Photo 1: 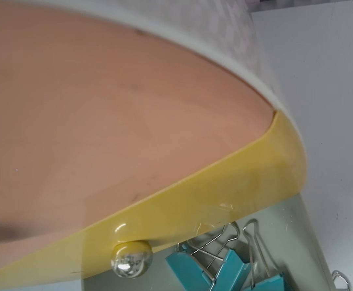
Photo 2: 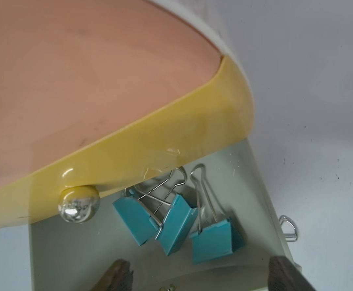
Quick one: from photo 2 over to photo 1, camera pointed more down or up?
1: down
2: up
2
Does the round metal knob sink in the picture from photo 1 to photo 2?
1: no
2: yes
1
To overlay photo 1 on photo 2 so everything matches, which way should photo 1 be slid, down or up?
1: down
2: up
2
